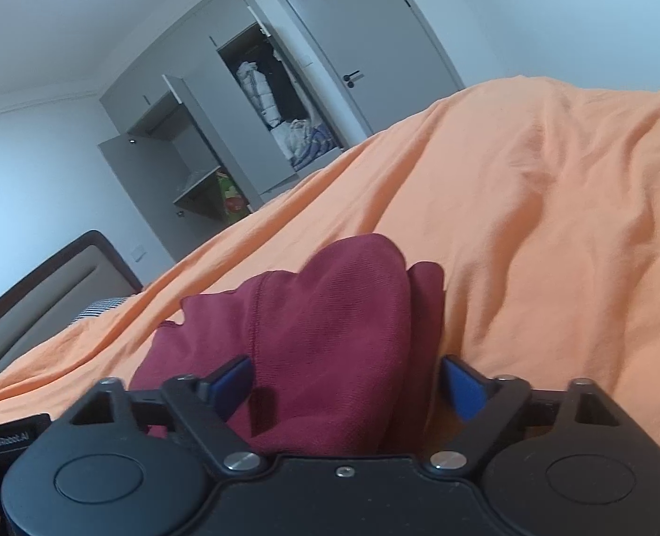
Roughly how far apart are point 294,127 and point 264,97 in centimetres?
40.6

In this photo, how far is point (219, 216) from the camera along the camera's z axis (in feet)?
12.420

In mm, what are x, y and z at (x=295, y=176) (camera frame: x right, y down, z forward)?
(-296, -786, 2937)

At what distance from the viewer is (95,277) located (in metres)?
1.886

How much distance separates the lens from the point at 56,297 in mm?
1566

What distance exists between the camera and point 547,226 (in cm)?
18.7

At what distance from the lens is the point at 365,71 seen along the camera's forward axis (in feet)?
8.231

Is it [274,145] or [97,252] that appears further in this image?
[274,145]

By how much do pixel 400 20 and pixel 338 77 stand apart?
2.368 ft

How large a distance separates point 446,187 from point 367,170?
0.248m

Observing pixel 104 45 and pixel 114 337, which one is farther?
pixel 104 45

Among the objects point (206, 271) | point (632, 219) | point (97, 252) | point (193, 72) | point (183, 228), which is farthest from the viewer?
point (183, 228)

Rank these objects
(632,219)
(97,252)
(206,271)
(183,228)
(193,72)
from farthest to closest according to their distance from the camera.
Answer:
1. (183,228)
2. (193,72)
3. (97,252)
4. (206,271)
5. (632,219)

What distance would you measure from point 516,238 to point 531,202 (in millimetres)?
40

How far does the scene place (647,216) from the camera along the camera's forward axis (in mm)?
131

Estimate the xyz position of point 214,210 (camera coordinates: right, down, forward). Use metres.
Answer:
(-1.299, -0.641, 3.748)

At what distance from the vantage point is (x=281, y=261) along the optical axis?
1.422 feet

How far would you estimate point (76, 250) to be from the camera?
72.90 inches

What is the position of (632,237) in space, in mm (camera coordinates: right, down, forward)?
(156, -17, 131)

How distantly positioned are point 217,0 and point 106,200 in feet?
6.374

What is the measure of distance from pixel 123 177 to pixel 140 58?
3.795 feet

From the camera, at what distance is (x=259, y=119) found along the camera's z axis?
2.733 metres

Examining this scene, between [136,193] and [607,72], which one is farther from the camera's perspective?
[136,193]
